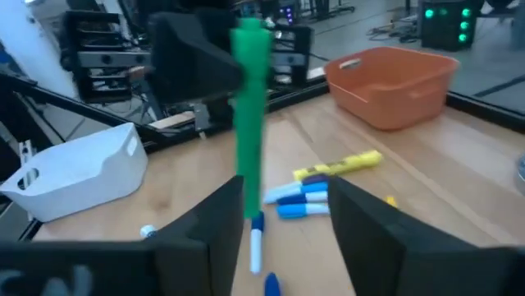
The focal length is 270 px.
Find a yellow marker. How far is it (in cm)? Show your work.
Pixel: (363, 160)
Opposite edges: (295, 177), (382, 156)
Span in pixels = sqrt((382 - 295)^2 + (177 - 156)^2) = 89 px
Actual span ≈ 12.2 cm
Depth = focal length * actual span / span in pixels = 270 * 12.2 / 89 = 37.0 cm
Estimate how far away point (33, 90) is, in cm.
49.5
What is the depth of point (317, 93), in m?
0.616
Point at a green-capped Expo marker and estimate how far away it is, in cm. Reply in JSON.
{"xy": [250, 36], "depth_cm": 13.2}
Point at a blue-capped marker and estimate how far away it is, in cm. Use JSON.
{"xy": [254, 256], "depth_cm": 28.6}
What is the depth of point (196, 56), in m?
0.160
